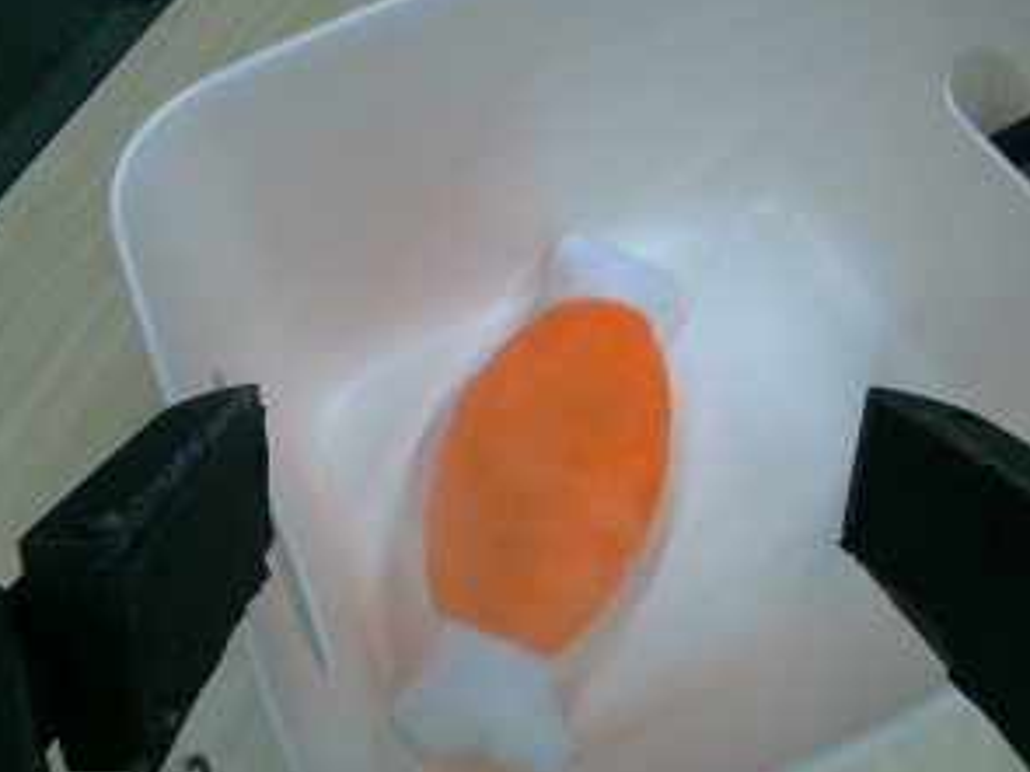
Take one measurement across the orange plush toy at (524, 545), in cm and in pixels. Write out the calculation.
Physical span ~ 18.9 cm
Edges: (456, 751), (621, 254)
Span in pixels = sqrt((621 - 456)**2 + (751 - 254)**2) = 524 px
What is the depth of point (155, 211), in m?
0.181
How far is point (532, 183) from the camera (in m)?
0.275
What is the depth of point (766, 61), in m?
0.269
